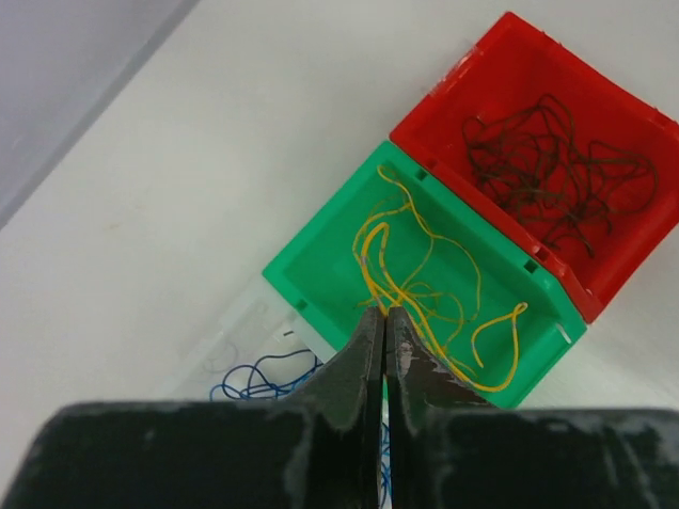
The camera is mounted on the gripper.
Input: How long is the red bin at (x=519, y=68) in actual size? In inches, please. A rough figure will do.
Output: 7 inches
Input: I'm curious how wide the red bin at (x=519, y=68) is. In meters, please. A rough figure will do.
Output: 0.12 meters
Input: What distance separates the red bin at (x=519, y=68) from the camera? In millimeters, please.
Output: 329 millimeters
